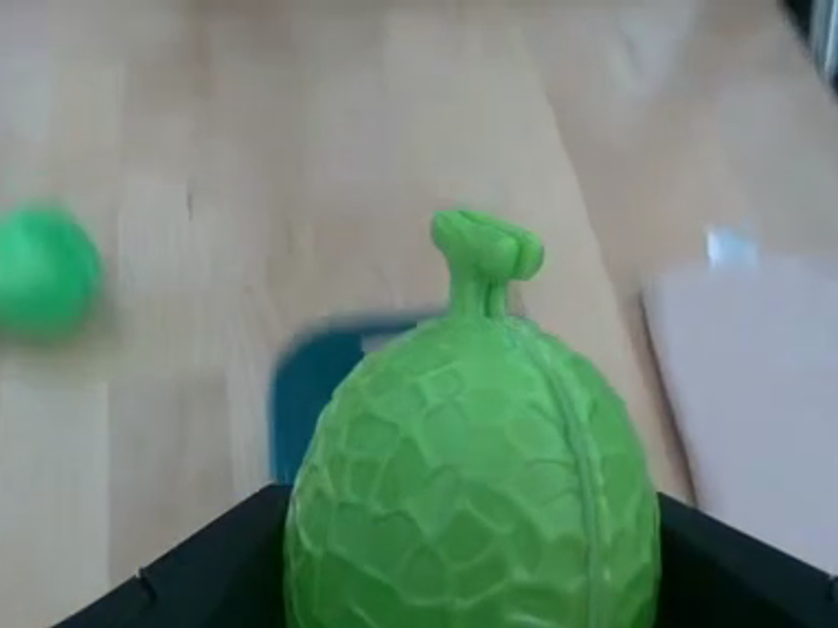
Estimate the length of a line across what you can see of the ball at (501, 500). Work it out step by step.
Actual size ≈ 4.4 cm
Endpoints: (292, 500), (654, 500)
Apparent size = 654 - 292 = 362 px
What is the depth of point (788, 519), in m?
0.284
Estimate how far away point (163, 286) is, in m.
0.317
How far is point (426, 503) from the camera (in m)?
0.076
